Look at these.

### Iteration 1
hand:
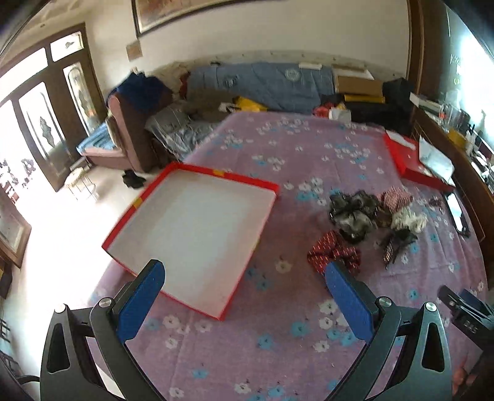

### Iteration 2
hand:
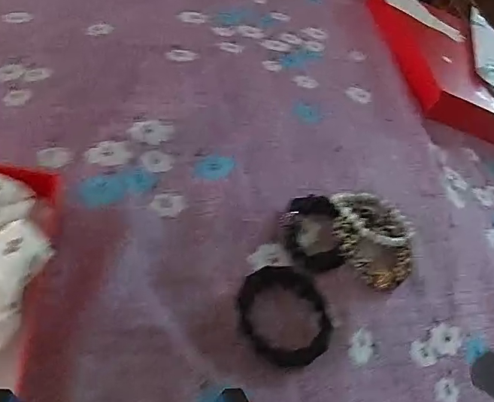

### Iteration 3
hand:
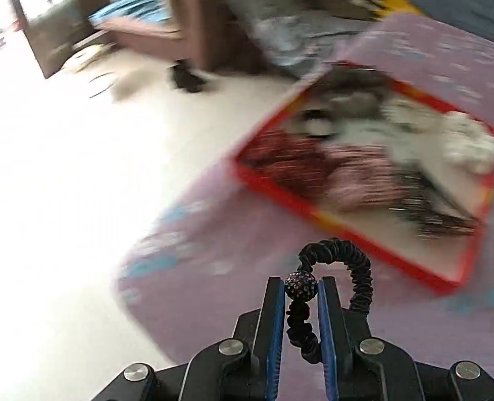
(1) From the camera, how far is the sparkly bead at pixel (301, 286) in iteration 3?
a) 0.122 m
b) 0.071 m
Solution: a) 0.122 m

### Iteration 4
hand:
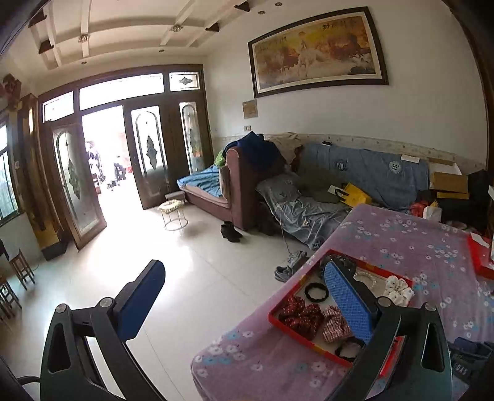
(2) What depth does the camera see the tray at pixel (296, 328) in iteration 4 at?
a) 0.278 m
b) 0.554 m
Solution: a) 0.278 m
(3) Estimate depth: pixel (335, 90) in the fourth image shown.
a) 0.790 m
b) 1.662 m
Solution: b) 1.662 m
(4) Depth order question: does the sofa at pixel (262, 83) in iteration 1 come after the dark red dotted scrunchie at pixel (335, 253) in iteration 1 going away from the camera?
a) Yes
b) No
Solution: a) Yes
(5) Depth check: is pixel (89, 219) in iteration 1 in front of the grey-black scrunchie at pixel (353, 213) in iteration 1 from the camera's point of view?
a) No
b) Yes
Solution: a) No
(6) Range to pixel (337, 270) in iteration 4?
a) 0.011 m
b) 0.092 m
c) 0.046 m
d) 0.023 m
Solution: b) 0.092 m
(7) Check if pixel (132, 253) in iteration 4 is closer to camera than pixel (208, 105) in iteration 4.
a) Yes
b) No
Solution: a) Yes
